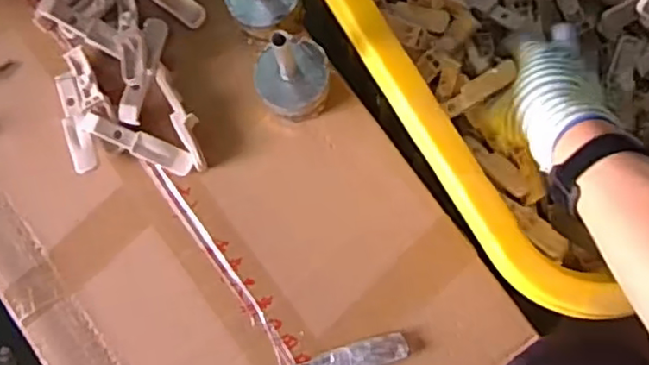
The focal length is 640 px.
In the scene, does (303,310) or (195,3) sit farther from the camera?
(195,3)

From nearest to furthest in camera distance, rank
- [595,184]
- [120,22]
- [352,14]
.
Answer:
[595,184]
[352,14]
[120,22]

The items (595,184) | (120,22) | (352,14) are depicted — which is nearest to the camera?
(595,184)

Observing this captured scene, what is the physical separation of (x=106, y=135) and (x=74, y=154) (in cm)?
3.4

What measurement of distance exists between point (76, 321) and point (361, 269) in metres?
0.26

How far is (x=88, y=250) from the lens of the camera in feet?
1.86

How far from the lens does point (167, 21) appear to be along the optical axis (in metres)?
0.60

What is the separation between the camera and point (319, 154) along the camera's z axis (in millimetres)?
577

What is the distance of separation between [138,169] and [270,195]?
121 millimetres

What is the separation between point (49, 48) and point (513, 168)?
0.44 m

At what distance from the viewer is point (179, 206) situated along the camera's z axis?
0.57 metres

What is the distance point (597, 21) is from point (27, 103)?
21.87 inches

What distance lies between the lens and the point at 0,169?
588 mm

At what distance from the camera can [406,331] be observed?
533 millimetres

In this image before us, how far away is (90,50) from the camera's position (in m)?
0.59

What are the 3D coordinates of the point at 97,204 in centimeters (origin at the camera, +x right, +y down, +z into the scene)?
(-20.4, 2.0, 57.4)

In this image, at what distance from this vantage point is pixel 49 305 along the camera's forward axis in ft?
1.82

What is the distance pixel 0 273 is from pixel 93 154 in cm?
13.6

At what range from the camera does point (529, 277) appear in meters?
0.49

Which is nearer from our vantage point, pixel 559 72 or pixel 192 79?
pixel 559 72

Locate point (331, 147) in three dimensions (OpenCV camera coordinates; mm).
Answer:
(6, -30, 577)

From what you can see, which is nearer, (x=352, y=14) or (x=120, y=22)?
(x=352, y=14)

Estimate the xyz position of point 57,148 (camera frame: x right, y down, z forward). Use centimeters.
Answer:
(-24.1, -2.9, 58.0)
